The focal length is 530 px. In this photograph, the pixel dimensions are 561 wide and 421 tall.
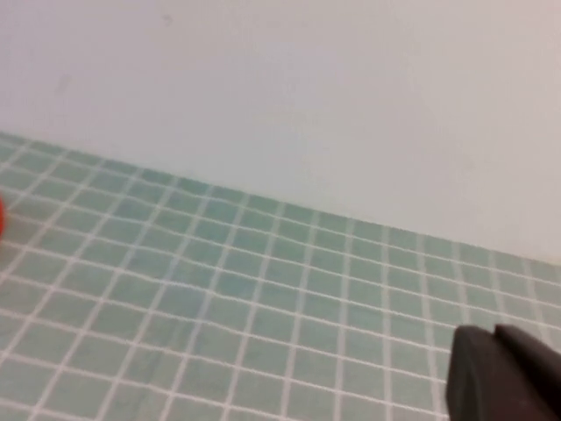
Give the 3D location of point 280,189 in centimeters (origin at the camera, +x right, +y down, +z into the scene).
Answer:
(1.0, -3.7, 70.1)

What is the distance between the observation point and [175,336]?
493 millimetres

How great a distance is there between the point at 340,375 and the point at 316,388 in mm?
30

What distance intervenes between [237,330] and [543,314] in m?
0.378

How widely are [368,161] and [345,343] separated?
0.238 m

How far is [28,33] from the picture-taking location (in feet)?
2.034

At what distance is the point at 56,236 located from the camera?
0.563 metres

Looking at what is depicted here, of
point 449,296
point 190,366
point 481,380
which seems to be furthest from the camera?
point 449,296

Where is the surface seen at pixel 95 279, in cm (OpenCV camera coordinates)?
(-17.7, 6.2, 52.7)

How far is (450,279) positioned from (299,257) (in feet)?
0.627

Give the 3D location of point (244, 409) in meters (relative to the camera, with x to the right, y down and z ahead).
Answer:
(-0.025, 0.162, 0.448)

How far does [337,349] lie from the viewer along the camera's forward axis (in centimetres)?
52.4

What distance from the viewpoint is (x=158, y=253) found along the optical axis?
0.576 metres

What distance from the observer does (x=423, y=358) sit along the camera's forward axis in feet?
1.771

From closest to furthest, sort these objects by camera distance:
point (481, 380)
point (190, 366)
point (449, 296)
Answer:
point (481, 380)
point (190, 366)
point (449, 296)

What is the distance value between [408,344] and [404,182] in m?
0.216

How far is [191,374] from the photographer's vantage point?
0.463 meters

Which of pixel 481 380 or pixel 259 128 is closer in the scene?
pixel 481 380

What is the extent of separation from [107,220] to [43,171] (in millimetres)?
117

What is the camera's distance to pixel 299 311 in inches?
21.82

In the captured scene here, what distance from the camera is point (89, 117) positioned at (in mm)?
673

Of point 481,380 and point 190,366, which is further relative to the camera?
point 190,366
